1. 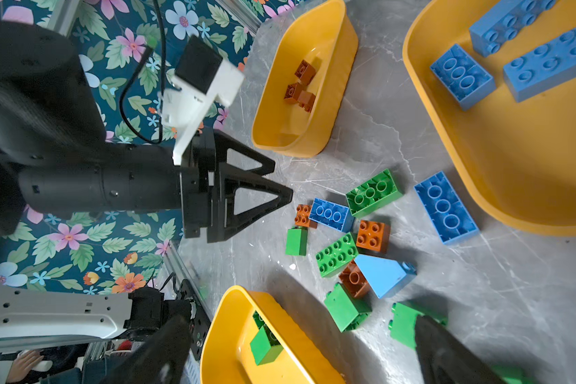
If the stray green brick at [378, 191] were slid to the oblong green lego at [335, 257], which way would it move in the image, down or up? down
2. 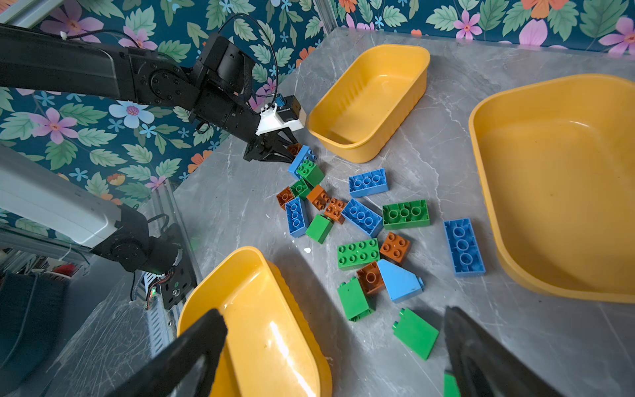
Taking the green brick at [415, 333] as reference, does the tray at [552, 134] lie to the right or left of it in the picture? right
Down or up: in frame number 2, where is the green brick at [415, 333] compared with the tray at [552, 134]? down
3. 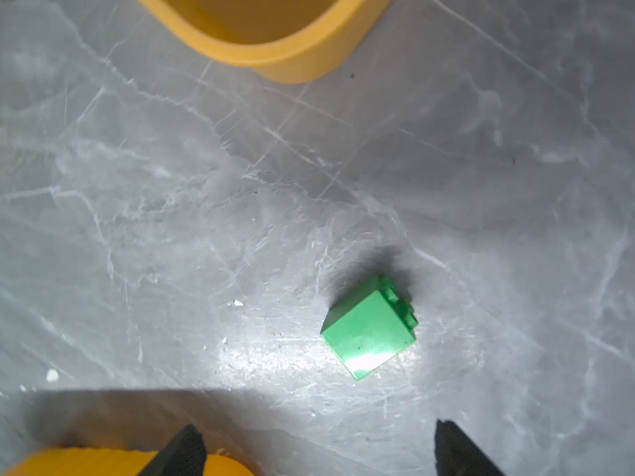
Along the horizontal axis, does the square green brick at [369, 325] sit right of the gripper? yep
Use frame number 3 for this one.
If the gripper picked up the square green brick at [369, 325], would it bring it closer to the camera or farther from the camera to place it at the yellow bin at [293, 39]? closer
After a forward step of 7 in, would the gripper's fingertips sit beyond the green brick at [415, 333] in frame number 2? yep
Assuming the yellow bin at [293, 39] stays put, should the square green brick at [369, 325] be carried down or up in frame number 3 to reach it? up
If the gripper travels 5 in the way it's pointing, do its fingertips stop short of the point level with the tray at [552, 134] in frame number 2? yep
